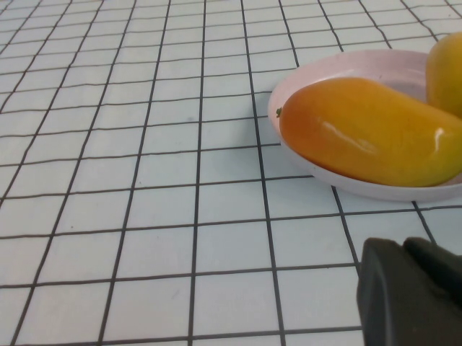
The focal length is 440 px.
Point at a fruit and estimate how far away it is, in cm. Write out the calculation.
Pixel: (356, 127)
Edges: (358, 178), (386, 87)
Size in the image = √((386 − 358)² + (178 − 87)²) = 95 px
True size ≈ 6.4 cm
Depth = focal length × true size / size in the image = 440 × 6.4 / 95 = 29.6 cm
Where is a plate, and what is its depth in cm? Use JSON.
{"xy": [398, 68], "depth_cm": 38.2}
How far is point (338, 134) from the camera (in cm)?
27.9
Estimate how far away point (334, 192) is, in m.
0.294
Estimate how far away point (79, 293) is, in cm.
25.3
